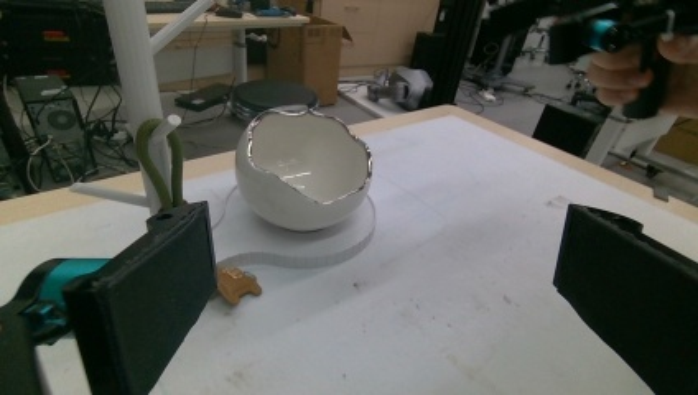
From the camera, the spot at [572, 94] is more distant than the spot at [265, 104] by 2.31 m.
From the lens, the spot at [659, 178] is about 2.34 m away.
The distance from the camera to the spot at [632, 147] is 2.40 m.
